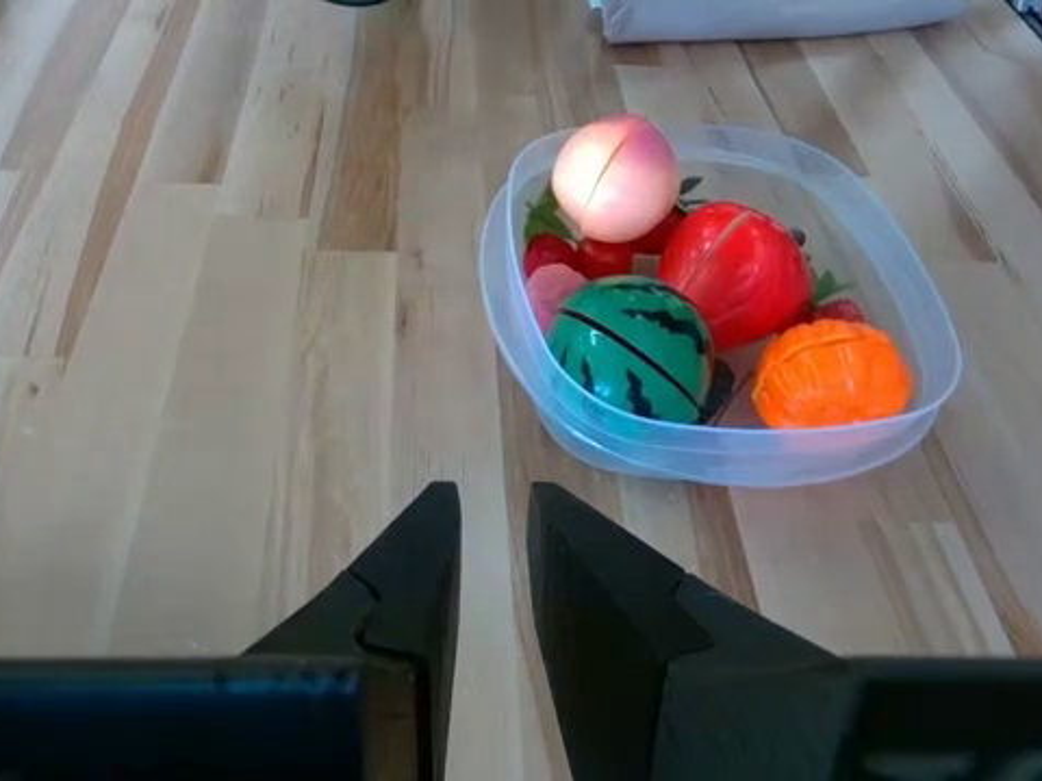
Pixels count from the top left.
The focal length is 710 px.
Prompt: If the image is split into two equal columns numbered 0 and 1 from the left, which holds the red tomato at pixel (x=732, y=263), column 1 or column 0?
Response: column 1

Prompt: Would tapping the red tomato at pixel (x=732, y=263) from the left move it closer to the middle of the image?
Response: no

